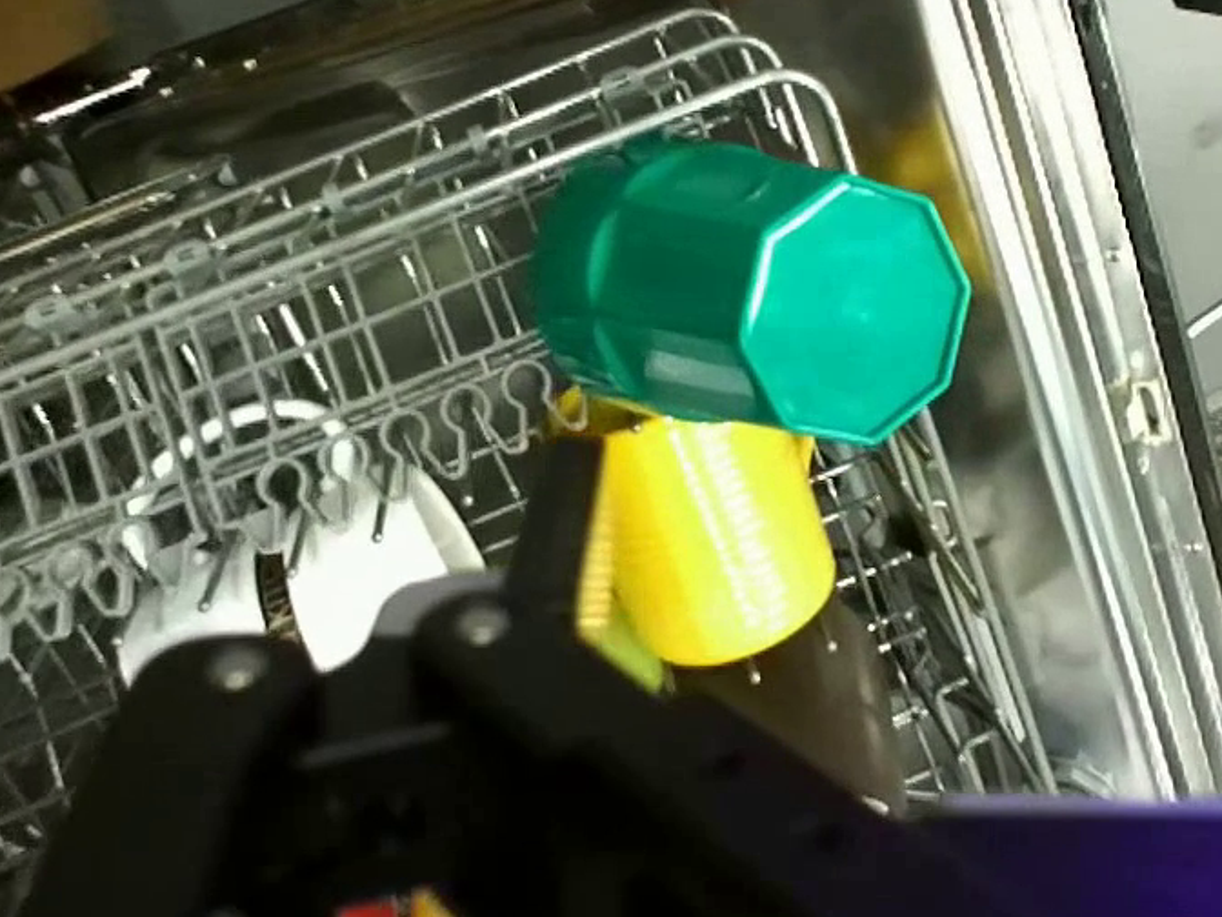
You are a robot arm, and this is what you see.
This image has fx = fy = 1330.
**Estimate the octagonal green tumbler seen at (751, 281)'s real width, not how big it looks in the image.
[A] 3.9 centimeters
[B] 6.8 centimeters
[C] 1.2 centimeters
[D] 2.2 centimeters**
B

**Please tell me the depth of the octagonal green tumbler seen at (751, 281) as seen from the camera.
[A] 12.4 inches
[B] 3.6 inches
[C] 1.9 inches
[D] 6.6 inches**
A

